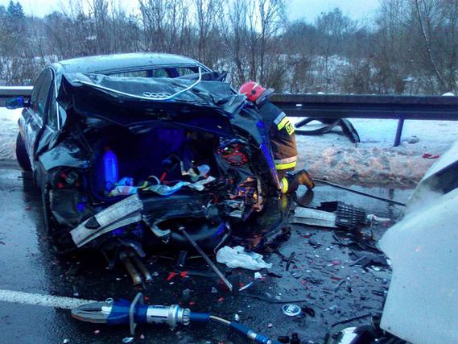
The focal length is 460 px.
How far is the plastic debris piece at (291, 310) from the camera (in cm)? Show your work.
Edge pixels: (281, 310), (301, 310)
True size ≈ 15.3 cm
Size in the image = 301 − 281 = 20 px
Depth = focal length × true size ÷ size in the image = 460 × 15.3 ÷ 20 = 351.9 cm
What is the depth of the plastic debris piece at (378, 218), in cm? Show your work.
Edge pixels: (366, 218), (391, 219)
True size ≈ 28.1 cm
Size in the image = √((391 − 366)² + (219 − 218)²) = 25 px
Depth = focal length × true size ÷ size in the image = 460 × 28.1 ÷ 25 = 517.0 cm
